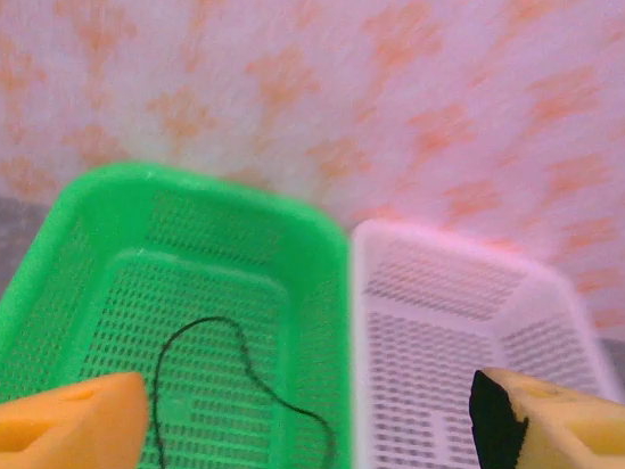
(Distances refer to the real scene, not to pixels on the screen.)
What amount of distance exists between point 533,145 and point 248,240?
11.08 inches

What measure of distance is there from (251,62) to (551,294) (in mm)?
402

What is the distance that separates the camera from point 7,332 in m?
0.285

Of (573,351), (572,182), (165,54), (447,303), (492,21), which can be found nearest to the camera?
(492,21)

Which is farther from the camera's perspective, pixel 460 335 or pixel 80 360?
pixel 460 335

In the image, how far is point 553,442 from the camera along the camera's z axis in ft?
0.212

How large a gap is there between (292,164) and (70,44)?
204 mm

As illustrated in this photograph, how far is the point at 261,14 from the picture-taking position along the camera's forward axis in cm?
31.4

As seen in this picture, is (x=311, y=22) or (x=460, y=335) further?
(x=460, y=335)

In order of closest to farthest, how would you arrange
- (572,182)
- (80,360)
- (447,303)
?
(80,360) → (572,182) → (447,303)

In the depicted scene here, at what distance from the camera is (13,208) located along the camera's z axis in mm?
445

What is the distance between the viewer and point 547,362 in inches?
19.01

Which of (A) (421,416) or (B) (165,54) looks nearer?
(B) (165,54)

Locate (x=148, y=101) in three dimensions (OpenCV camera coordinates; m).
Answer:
(-0.138, -0.112, 0.370)

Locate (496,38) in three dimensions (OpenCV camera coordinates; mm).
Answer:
(133, -142, 324)

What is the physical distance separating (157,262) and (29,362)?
165 mm

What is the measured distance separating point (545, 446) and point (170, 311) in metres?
0.406

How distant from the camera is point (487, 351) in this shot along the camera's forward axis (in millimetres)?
535

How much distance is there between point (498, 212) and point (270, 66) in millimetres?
272

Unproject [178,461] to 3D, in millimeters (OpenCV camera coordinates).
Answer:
(-108, 182, 356)

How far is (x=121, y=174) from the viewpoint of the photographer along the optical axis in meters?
0.396

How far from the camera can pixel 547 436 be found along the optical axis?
6.6 centimetres

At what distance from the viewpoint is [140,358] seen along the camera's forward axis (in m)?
0.394
